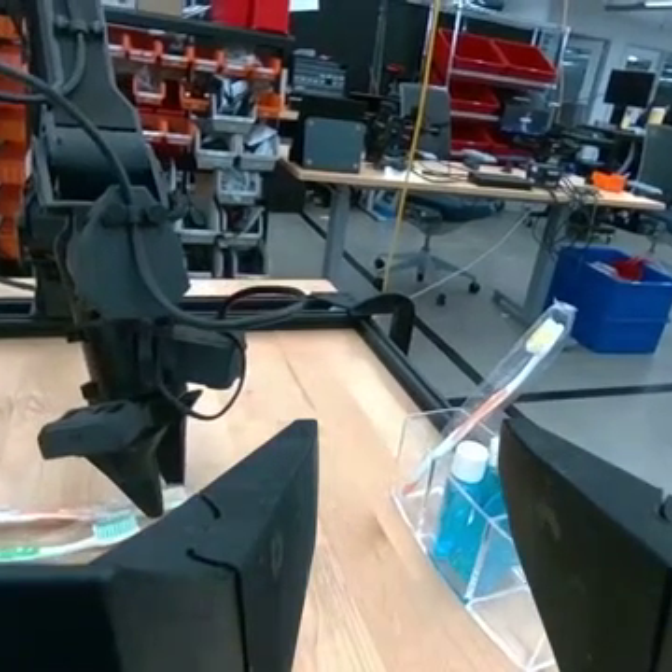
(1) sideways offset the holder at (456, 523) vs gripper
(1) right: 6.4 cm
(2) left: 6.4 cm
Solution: (1)
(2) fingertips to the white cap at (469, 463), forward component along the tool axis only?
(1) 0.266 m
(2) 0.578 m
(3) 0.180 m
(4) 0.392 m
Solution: (1)
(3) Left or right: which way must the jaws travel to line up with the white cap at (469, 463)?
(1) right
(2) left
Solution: (1)
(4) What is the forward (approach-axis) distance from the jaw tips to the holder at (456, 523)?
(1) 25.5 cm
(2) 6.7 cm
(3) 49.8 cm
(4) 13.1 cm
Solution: (1)
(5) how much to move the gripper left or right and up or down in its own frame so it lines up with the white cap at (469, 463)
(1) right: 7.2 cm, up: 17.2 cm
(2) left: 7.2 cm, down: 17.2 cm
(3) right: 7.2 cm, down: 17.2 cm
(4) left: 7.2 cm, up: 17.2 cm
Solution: (3)
